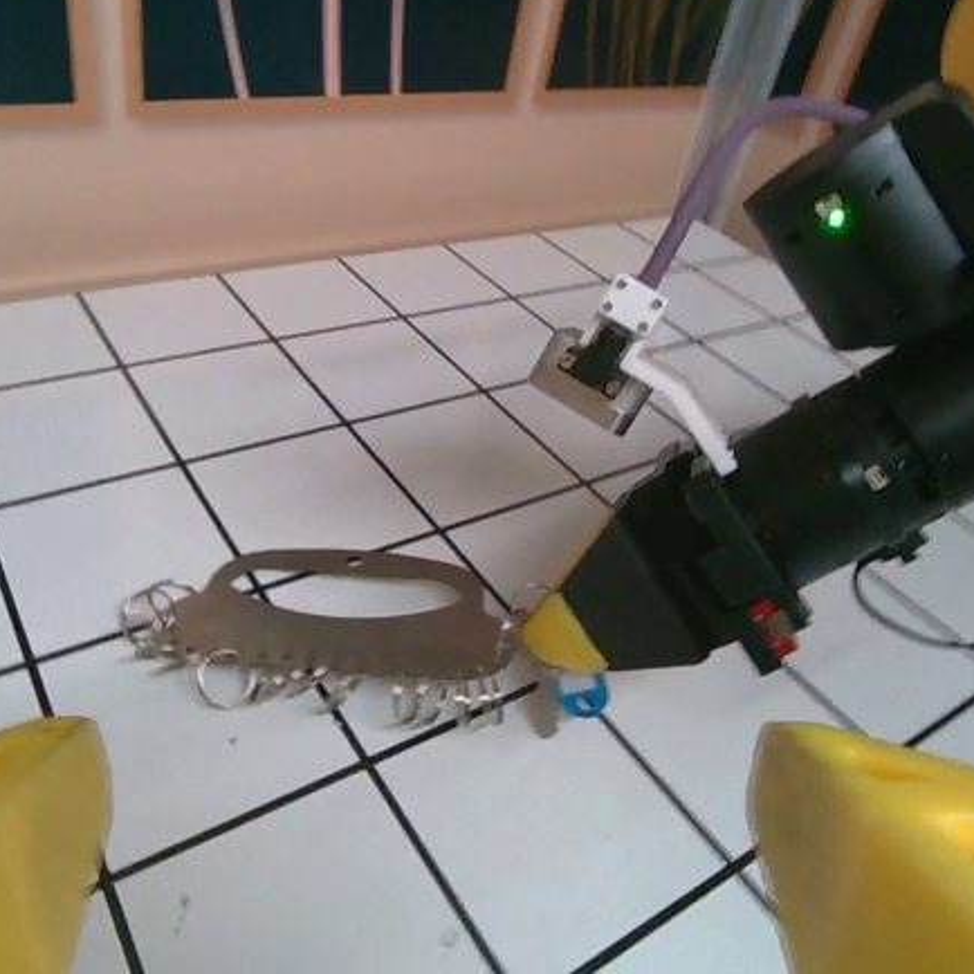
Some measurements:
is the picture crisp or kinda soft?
it's a bit soft and grainy, not really crisp.
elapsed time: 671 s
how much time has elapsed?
671 seconds have elapsed.
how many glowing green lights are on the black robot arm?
just one
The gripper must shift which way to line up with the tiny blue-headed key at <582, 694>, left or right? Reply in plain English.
To bring the tool in line with the tiny blue-headed key at <582, 694>, nudge it right.
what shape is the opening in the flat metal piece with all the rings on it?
it's a long, curved oval-like slot.
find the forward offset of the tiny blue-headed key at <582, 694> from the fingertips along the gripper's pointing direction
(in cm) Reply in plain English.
To be level with the tiny blue-headed key at <582, 694>, the gripper must still advance 20.7 centimetres.
